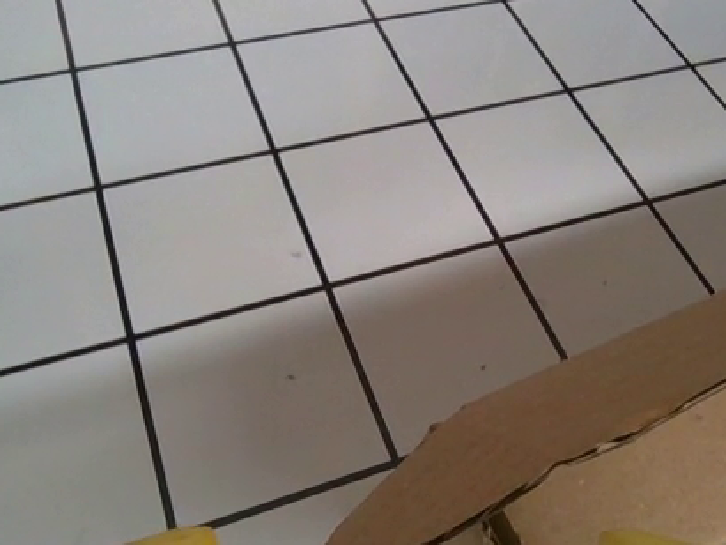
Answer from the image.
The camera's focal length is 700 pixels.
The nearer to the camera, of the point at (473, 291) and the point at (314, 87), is the point at (473, 291).
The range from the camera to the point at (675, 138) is 17.4 inches.
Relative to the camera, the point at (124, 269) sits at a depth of 14.3 inches.
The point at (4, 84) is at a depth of 17.2 inches.
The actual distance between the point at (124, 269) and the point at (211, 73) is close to 6.1 inches.
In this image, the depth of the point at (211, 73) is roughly 17.8 inches.
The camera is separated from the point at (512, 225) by 15.5 inches.
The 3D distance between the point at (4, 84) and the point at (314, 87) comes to 7.3 inches.
